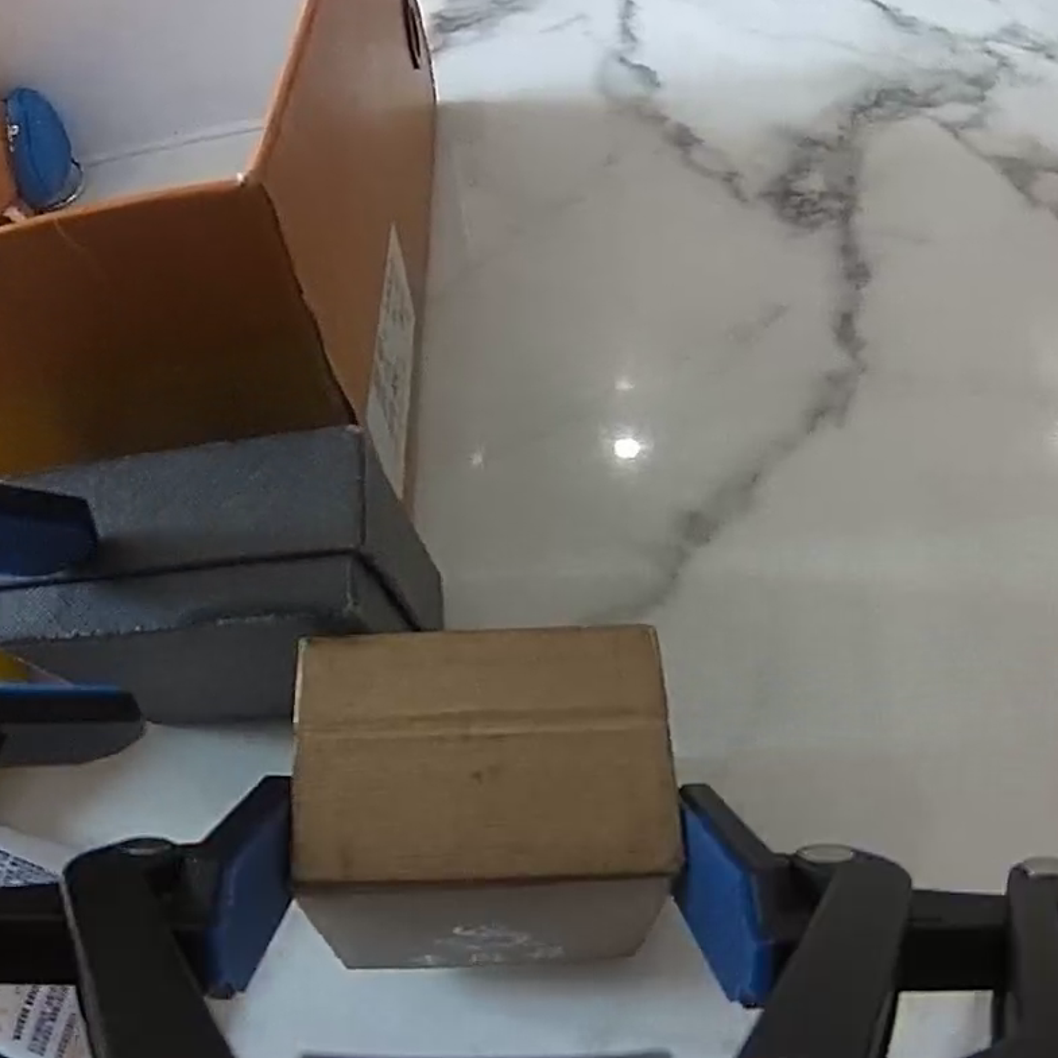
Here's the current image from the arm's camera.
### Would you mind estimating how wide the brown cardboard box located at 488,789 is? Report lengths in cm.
I'd say 5.4 cm.

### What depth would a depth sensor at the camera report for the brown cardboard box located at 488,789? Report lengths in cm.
13.9 cm from the camera.

